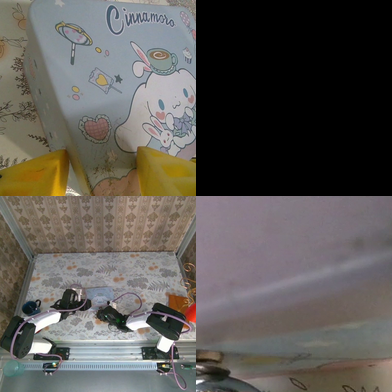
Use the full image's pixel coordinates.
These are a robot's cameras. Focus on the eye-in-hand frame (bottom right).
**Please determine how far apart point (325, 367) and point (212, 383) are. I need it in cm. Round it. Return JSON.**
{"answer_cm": 3}

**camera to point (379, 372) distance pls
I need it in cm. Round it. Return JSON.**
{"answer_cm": 9}

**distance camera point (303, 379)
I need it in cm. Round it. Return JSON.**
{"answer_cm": 10}

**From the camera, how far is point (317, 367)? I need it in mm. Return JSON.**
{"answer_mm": 94}

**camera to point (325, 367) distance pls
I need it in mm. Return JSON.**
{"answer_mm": 95}

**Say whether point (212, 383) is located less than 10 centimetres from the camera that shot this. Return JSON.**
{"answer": true}

